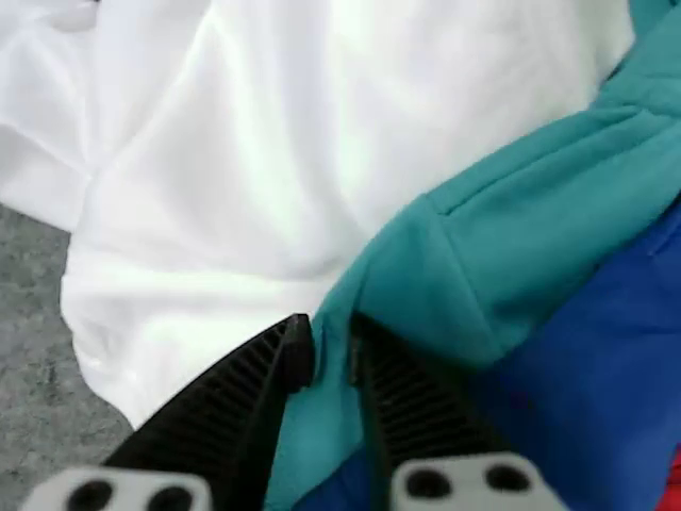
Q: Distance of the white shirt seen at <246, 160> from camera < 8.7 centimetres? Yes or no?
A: no
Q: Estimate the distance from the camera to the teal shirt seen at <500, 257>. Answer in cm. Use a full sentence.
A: Along the camera's viewing axis, the teal shirt seen at <500, 257> is 13 centimetres out.
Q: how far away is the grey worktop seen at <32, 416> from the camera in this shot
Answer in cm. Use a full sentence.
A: The camera depth at the grey worktop seen at <32, 416> is 17 centimetres.
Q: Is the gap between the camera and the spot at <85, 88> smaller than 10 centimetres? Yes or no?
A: no
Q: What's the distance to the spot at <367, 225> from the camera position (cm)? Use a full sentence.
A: Relative to the camera, the spot at <367, 225> sits at a depth of 15 centimetres.
